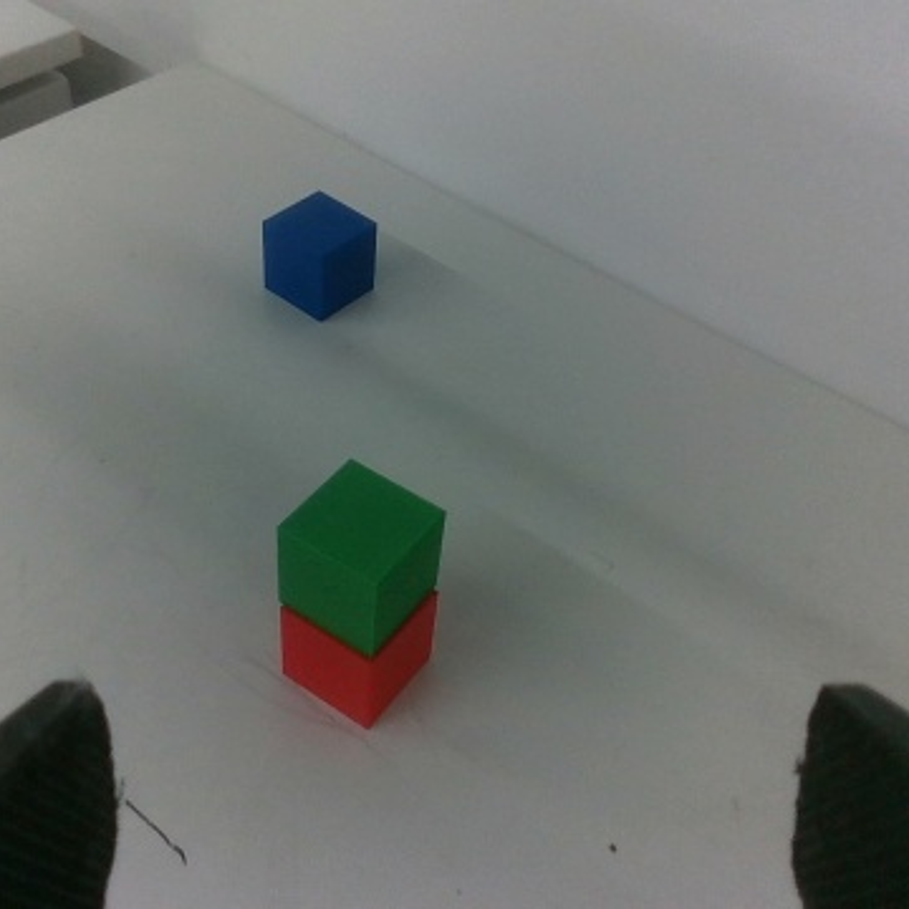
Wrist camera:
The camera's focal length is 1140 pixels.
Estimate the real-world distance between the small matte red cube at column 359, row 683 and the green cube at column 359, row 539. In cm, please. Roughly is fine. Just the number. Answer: 7
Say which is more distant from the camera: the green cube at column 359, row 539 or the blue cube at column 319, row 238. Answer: blue cube
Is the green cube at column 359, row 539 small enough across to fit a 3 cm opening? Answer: No.
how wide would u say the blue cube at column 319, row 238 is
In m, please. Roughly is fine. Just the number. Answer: 0.07
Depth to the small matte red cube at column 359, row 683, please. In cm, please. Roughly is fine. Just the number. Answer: 49
